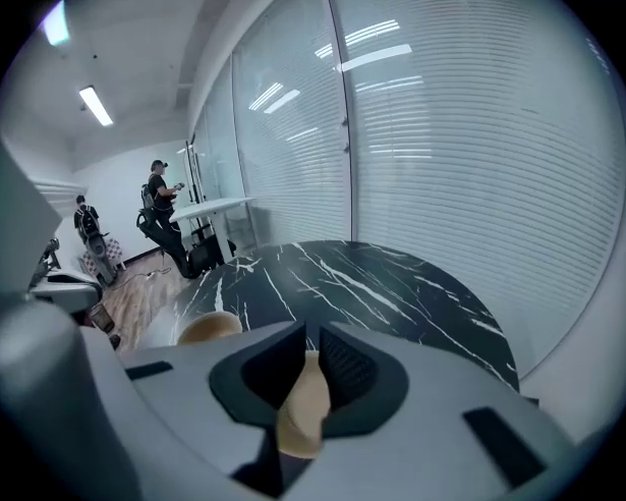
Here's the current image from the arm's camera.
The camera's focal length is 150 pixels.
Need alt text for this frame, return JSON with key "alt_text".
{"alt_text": "Fisheye wrist view of a gripper holding a tan object near a black marbled table, with two people in the background"}
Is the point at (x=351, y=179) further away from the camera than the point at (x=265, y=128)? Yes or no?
no
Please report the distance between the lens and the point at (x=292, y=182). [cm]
about 83 centimetres
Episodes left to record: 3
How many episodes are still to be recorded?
There are 3 episodes left to record.
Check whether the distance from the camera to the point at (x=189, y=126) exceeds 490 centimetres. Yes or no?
no
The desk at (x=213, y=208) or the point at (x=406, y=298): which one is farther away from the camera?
the desk at (x=213, y=208)
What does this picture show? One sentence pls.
A gripper holds a tan object in front of a dark marble-patterned table in a white room, with two people wearing dark clothes further back.
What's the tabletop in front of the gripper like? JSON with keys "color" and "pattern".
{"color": "black", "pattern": "white marble-style veins"}
